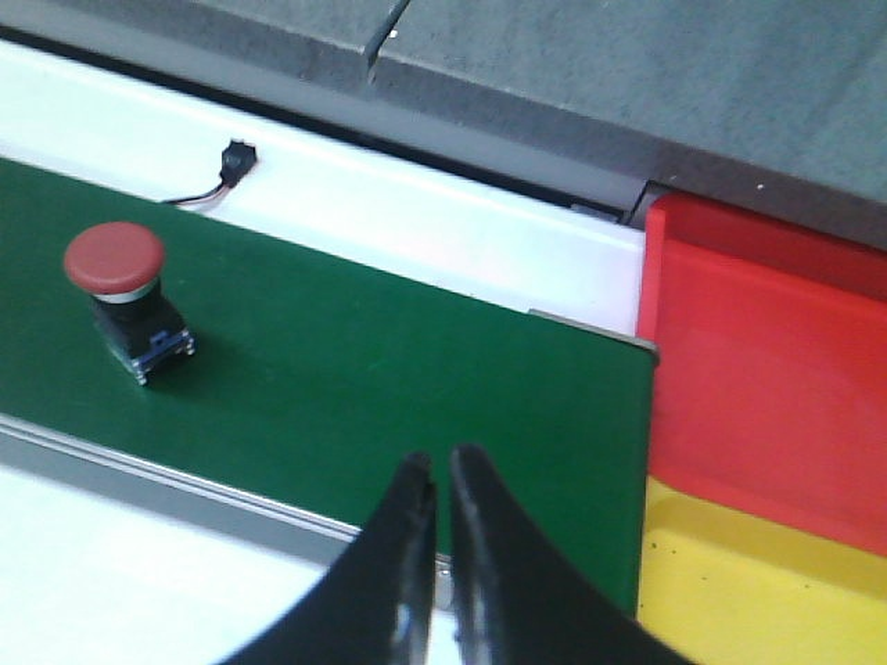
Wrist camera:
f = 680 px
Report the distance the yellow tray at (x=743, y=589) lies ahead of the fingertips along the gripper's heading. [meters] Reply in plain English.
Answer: The approach-axis offset between the TCP and the yellow tray at (x=743, y=589) is 0.209 m.
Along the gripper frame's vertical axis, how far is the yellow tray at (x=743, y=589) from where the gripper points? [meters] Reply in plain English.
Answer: The gripper's vertical error to the yellow tray at (x=743, y=589), expressed in its own frame, is 0.206 m down.
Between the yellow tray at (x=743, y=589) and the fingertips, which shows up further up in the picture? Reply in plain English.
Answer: In the picture, the fingertips appear further up.
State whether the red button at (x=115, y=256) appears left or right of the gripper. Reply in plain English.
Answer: The side of the gripper that the red button at (x=115, y=256) is on is the left.
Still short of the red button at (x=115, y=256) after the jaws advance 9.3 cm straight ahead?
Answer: yes
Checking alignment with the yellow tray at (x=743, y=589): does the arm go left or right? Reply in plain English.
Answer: To line up with the yellow tray at (x=743, y=589), the gripper must shift right.
